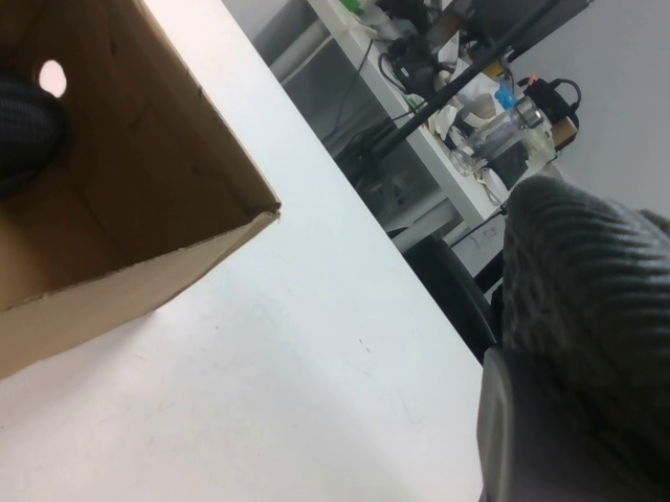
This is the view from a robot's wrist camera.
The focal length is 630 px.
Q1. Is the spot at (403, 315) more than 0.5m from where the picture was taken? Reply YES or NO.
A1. YES

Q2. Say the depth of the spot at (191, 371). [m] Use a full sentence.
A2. The camera is separated from the spot at (191, 371) by 0.44m.

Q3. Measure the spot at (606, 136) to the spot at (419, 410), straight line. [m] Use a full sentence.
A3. Measured point to point, the spot at (606, 136) and the spot at (419, 410) are 2.22m apart.

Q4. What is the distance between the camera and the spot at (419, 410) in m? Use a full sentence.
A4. The spot at (419, 410) sits 0.63m from the camera.

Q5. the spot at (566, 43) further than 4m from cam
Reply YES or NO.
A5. NO

